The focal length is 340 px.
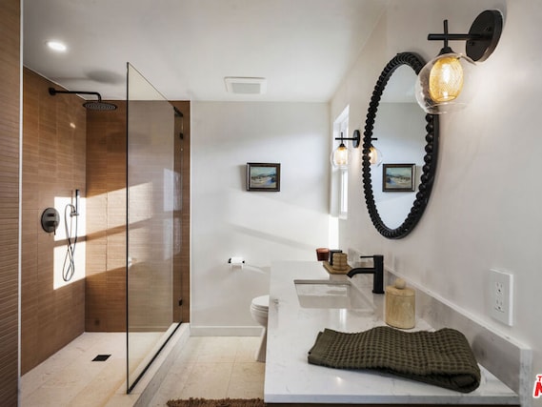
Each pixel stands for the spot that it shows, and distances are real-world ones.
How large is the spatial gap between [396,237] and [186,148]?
2535 mm

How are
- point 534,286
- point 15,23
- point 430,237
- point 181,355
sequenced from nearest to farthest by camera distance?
point 534,286, point 430,237, point 15,23, point 181,355

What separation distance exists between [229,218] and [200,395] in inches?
65.1

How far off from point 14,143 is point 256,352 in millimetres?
2503

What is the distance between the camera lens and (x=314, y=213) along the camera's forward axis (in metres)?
3.57

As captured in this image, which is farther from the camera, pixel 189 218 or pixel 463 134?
pixel 189 218

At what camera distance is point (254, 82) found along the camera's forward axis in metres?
2.97

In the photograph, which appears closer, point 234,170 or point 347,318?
point 347,318

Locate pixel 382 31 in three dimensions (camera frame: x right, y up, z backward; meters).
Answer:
(0.62, 0.95, -1.88)

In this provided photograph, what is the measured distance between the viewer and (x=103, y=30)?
208 cm

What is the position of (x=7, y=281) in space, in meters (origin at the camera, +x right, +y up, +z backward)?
(-1.17, -0.35, -1.51)

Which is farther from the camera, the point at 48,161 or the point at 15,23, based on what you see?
the point at 48,161

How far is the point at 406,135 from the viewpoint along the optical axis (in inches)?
59.6

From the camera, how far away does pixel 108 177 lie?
353 centimetres

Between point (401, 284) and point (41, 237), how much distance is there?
288 centimetres

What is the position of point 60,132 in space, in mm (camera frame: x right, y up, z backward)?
(-1915, 641, -3105)

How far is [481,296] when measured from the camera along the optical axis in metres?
0.99

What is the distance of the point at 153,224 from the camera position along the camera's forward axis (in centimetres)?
272

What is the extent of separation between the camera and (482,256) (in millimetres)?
993

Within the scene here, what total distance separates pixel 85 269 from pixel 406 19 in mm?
3507

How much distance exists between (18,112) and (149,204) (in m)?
1.17

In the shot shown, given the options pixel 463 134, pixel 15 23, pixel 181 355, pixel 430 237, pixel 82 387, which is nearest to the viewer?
pixel 463 134

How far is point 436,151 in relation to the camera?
1257 millimetres
